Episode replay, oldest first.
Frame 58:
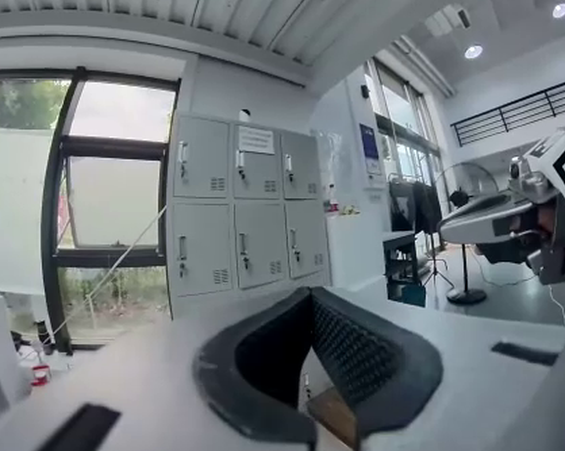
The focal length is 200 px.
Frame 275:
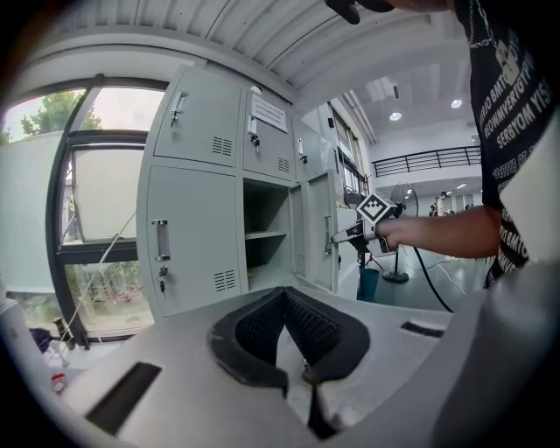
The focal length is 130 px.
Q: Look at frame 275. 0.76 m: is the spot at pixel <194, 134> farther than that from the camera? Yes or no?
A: No
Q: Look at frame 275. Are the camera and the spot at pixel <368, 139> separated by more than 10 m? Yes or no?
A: No
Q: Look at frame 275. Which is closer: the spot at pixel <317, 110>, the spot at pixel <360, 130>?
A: The spot at pixel <317, 110>
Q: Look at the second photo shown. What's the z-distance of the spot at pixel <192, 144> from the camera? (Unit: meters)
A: About 0.33 m
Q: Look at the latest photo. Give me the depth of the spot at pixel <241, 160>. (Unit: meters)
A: About 0.45 m
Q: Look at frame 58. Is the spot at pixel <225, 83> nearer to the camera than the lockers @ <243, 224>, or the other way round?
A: The lockers @ <243, 224>
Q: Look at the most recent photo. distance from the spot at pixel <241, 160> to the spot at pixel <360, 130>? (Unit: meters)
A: About 6.70 m
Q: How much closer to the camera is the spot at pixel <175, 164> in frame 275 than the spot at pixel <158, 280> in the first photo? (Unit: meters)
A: 1.24 m
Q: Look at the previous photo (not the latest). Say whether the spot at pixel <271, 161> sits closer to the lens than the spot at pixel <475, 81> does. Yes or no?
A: Yes
